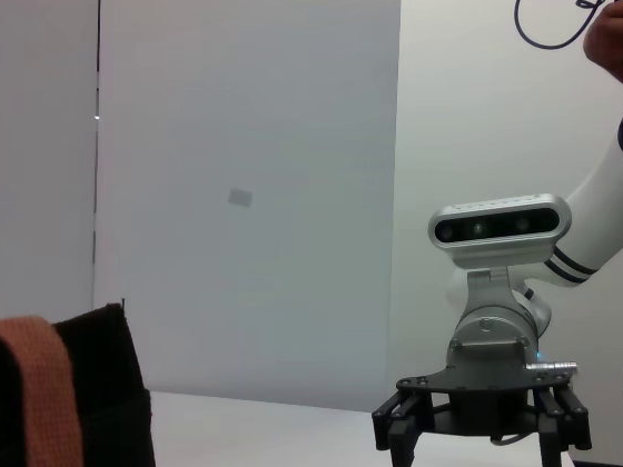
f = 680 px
The spot at <471, 10> closer than the spot at <170, 419>? Return a boolean. false
Tell me how far into the scene the spot at <154, 93> sits, measured from the camera. No need to be exact. 951 millimetres
Roughly how far is the spot at <317, 455> from the spot at <471, 10> in the actual scene? No need to be exact. 1330 millimetres
I want to know how far the spot at <101, 224> is from the camera. No need to be exact. 954 millimetres
Can you measure the spot at <154, 93> to the spot at <101, 224>? No need to be exact. 197 millimetres
For this image, determine the depth of the spot at <317, 455>. No need to be exact. 705 millimetres
Is the spot at <413, 343> less than 4000 millimetres away from where the picture was taken? Return a boolean. true
If I drew a straight line from the spot at <170, 419> to the spot at <413, 343>, how long would it be? No need to be exact. 1007 millimetres
